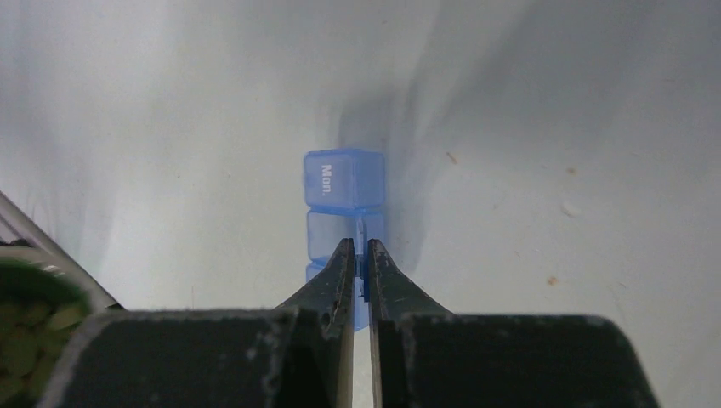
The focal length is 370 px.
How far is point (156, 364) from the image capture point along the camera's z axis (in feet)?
0.105

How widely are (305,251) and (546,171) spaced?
0.138 metres

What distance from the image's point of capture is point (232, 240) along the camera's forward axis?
0.250 m

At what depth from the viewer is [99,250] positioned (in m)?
0.329

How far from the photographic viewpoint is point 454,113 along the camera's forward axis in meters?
0.170

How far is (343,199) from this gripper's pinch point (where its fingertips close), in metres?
0.032

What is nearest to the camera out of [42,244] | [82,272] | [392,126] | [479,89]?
[479,89]

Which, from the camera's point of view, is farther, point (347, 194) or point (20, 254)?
point (347, 194)

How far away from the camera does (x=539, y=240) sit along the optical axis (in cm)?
16.1

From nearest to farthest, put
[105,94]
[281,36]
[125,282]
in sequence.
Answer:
[281,36], [105,94], [125,282]

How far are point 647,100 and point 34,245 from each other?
517mm

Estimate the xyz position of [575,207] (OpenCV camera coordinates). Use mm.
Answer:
(89, 1, 153)

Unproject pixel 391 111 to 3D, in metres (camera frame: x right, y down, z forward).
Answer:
(0.014, -0.047, 0.184)

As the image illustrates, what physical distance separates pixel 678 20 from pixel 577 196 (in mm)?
70

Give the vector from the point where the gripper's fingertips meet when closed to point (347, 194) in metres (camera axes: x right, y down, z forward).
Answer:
(-0.007, -0.022, 0.022)

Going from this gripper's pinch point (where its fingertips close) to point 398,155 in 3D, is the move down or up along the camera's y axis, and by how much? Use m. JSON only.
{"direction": "up", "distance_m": 0.042}

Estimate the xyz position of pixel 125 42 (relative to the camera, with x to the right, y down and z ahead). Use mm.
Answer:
(-178, -122, 270)

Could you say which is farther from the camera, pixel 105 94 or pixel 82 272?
pixel 82 272

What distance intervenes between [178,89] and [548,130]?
0.768 ft

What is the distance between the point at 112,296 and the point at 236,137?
21.8 centimetres

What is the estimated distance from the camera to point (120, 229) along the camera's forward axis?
30.9 cm

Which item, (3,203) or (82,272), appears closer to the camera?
(82,272)

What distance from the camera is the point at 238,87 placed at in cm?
22.7

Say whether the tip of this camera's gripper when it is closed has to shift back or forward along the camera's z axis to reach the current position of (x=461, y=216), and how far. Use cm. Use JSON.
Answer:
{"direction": "forward", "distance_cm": 2.7}

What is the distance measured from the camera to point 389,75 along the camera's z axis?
0.596 ft

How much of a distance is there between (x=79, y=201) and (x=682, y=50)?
431 millimetres

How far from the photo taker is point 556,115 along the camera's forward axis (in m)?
0.152
